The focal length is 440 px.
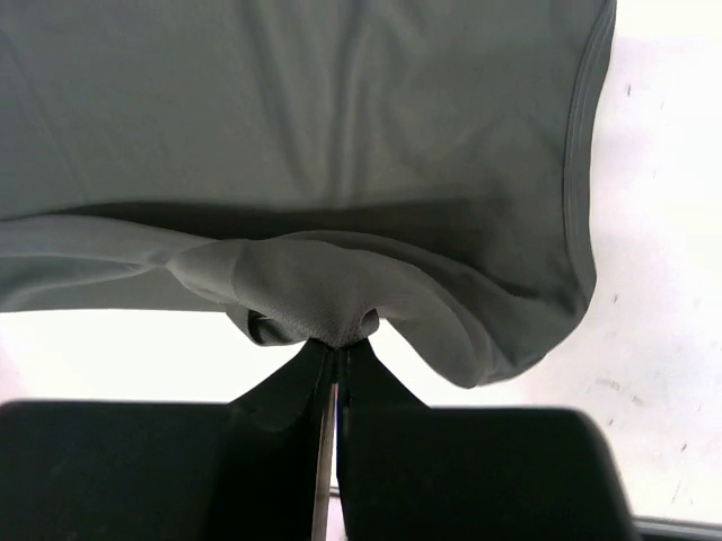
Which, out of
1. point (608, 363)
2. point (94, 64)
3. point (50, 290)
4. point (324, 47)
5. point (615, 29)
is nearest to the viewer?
point (615, 29)

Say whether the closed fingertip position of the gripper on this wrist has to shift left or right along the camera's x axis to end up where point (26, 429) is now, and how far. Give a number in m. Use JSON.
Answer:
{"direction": "left", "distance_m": 0.018}

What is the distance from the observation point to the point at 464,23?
7.86 inches

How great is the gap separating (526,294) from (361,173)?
117 mm

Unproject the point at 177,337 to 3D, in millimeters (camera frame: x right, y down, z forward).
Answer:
(-149, 49, 358)

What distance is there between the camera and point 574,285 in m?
0.250

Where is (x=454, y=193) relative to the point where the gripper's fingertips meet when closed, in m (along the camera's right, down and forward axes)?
(0.057, -0.063, 0.093)

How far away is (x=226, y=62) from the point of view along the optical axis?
0.765 ft

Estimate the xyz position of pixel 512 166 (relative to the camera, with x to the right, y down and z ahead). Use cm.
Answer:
(7.8, -5.8, 22.8)

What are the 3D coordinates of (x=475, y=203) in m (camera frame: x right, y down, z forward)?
(0.063, -0.041, 0.243)

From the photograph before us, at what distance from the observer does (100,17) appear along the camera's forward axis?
0.236 m

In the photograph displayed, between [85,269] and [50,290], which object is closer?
[85,269]

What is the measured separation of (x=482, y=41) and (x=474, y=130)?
1.59 inches

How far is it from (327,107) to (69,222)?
0.210m

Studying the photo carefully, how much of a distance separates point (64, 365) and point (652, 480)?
512 millimetres

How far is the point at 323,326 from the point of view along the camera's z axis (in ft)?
0.420

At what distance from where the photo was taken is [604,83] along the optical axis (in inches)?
7.85

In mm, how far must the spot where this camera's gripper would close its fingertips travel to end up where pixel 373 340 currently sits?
165

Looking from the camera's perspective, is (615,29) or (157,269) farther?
(157,269)

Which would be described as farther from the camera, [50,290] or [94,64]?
[50,290]

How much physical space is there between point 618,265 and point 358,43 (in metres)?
0.182

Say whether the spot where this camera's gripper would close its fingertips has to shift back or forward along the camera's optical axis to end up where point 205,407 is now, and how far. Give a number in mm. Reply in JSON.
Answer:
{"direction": "back", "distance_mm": 116}

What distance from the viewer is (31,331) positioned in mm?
402

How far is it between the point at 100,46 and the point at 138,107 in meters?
0.035

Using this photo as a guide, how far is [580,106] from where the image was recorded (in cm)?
20.6

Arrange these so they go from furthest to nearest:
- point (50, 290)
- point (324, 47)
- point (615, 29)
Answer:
point (50, 290) > point (324, 47) > point (615, 29)

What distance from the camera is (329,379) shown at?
0.302 ft
